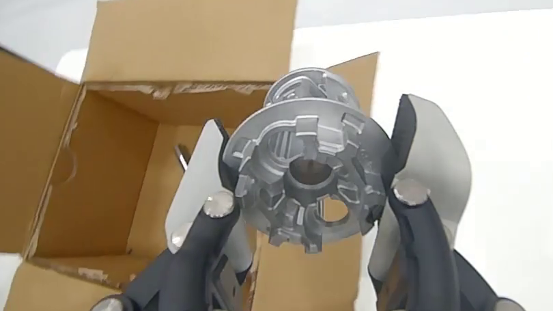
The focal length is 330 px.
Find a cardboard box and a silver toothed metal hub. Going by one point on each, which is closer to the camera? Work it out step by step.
Cardboard box: pixel (58, 173), depth ≈ 41.0 cm
Silver toothed metal hub: pixel (304, 195), depth ≈ 11.8 cm
Compare the depths: 11.8 < 41.0
Closer to the camera: silver toothed metal hub
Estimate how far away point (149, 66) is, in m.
0.409
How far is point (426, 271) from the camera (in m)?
0.069
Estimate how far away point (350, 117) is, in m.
0.108
